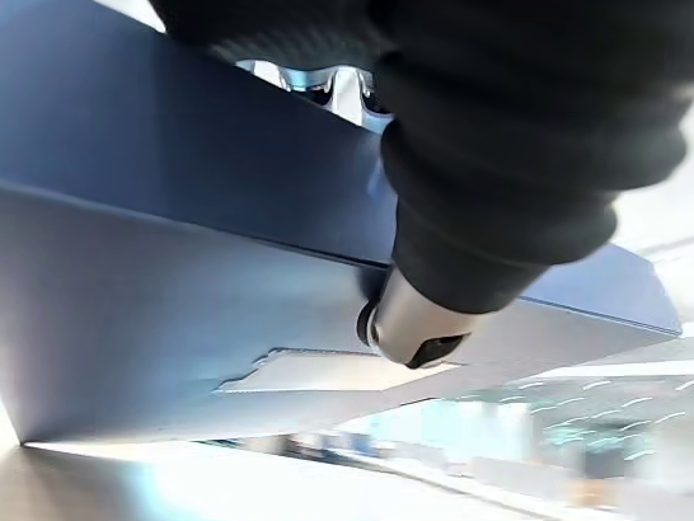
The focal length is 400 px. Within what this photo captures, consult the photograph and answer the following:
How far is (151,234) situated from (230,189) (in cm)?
1.8

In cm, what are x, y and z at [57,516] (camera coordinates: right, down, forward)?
(-8.4, 7.5, 11.2)

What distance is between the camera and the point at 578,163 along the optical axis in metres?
0.053

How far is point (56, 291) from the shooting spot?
9.0cm

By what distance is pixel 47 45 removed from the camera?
2.83 inches

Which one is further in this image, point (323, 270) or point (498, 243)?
point (323, 270)

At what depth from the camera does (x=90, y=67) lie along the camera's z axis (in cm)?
7.4

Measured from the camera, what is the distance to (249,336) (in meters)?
0.120

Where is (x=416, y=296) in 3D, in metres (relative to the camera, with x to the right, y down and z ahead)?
(0.015, 0.008, 0.083)

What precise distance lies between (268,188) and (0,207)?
0.154ft

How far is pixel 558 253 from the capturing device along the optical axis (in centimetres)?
6.4

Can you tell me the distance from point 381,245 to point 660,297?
16.5 centimetres

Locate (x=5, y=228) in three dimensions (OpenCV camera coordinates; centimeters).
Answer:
(-6.3, -0.6, 7.4)

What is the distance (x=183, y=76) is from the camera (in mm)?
83

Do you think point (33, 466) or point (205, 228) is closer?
point (205, 228)

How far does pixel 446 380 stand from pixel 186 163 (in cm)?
17.2

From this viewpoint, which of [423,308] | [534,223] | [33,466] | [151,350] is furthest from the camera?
[33,466]

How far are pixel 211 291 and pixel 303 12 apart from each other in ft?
0.206

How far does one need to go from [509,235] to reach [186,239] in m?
0.061

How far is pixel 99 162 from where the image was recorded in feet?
0.234

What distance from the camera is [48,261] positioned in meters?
0.082

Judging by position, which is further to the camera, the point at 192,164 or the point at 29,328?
the point at 29,328

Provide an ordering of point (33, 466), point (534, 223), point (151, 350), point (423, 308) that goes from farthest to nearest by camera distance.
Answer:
point (33, 466), point (151, 350), point (423, 308), point (534, 223)
